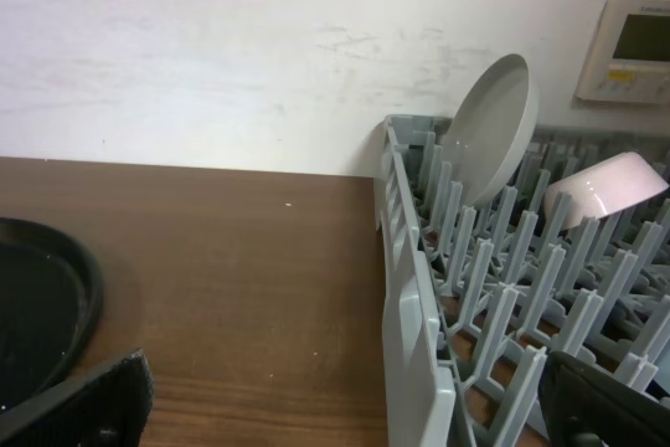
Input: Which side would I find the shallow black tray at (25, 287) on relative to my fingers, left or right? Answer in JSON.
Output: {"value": "left"}
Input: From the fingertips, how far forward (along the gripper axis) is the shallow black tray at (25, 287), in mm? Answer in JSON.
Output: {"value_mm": 227}
